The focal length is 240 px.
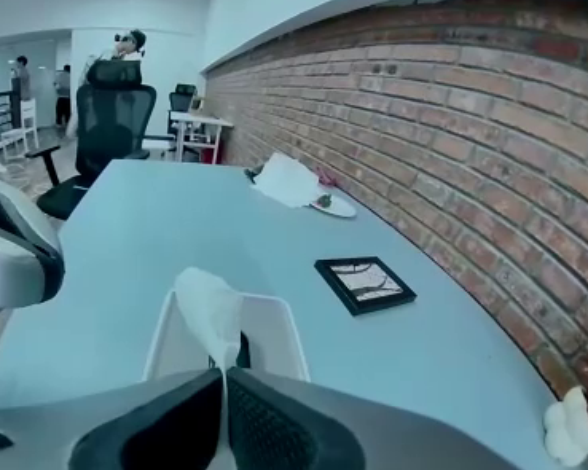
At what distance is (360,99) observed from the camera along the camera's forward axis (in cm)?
83.6

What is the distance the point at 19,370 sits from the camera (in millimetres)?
106

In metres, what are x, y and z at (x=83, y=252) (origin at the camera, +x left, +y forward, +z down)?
(0.303, 0.263, 0.022)

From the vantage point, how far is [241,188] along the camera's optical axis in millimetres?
648

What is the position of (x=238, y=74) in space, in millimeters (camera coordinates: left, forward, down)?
(472, 2136, -1618)

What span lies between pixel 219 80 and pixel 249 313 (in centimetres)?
353.6

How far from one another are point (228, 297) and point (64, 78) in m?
5.964

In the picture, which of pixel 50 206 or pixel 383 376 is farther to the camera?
pixel 50 206

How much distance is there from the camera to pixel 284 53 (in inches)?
52.05

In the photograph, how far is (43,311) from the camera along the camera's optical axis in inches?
6.48

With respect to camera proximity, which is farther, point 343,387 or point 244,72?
point 244,72

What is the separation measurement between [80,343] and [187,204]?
14.42 inches

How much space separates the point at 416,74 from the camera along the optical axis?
25.05 inches

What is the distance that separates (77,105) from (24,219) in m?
1.636

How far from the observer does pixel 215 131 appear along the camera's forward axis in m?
2.288

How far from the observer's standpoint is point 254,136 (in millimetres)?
1749

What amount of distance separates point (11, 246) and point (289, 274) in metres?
0.343

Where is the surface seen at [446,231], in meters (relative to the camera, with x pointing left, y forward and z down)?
(-0.382, 0.587, -0.011)

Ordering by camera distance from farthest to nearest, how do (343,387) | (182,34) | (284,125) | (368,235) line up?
(182,34) > (284,125) > (368,235) > (343,387)

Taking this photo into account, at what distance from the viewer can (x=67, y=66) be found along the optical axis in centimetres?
283.3

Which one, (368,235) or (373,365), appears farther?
(368,235)

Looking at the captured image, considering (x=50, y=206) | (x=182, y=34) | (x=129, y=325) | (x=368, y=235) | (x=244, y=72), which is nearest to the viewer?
(x=129, y=325)

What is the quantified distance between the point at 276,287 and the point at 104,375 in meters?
0.241
